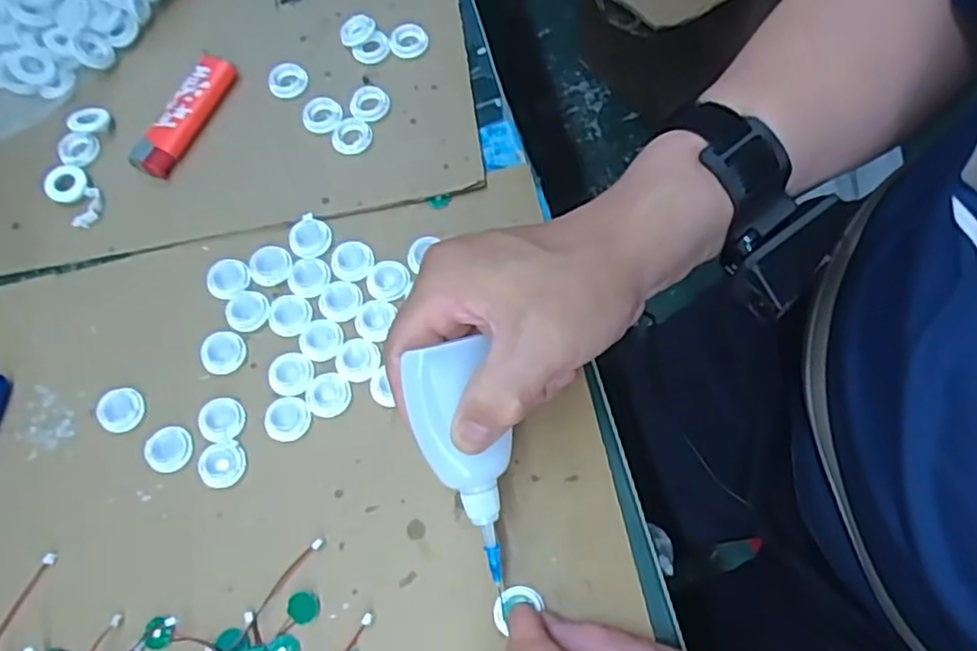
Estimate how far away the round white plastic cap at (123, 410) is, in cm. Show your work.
Edges: (95, 410), (145, 410)
Physical size ≈ 2.6 cm
Apparent size = 145 − 95 = 50 px
Focal length ≈ 680 px
Depth = focal length × physical size ÷ apparent size = 680 × 2.6 ÷ 50 = 35.4 cm
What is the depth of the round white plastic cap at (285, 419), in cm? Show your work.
Edges: (264, 419), (312, 419)
Physical size ≈ 2.5 cm
Apparent size = 312 − 264 = 48 px
Depth = focal length × physical size ÷ apparent size = 680 × 2.5 ÷ 48 = 35.4 cm
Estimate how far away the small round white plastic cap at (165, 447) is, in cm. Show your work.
Edges: (143, 449), (193, 449)
Physical size ≈ 2.5 cm
Apparent size = 193 − 143 = 50 px
Depth = focal length × physical size ÷ apparent size = 680 × 2.5 ÷ 50 = 34.0 cm
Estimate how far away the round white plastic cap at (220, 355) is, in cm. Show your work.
Edges: (199, 352), (247, 352)
Physical size ≈ 2.5 cm
Apparent size = 247 − 199 = 48 px
Depth = focal length × physical size ÷ apparent size = 680 × 2.5 ÷ 48 = 35.4 cm
